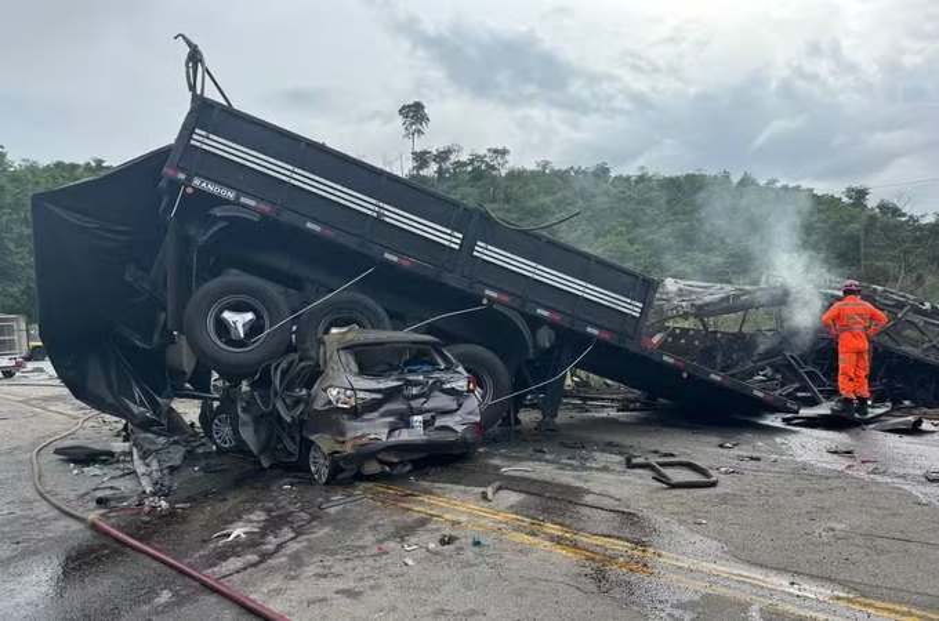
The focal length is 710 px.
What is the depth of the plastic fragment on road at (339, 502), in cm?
562.9
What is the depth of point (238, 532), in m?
4.920
